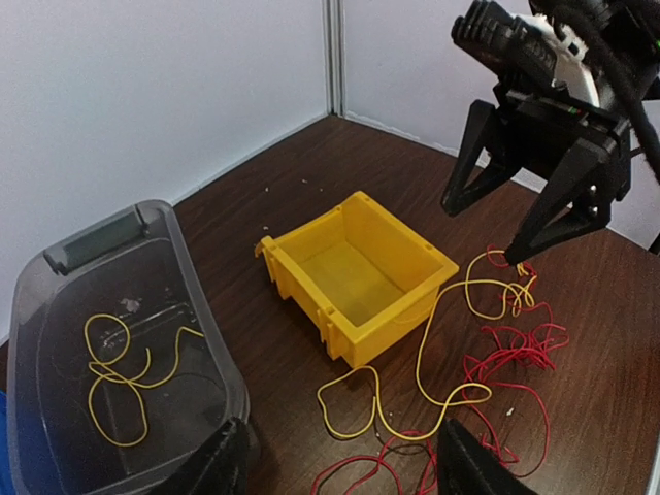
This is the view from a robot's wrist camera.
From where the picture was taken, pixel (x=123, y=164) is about 42.5 centimetres away.
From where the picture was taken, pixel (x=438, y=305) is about 35.9 centimetres away.
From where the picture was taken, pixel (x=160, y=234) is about 29.7 centimetres away.
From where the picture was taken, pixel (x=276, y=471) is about 24.8 centimetres away.
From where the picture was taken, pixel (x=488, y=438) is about 25.8 centimetres away.
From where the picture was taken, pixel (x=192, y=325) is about 34.3 centimetres away.
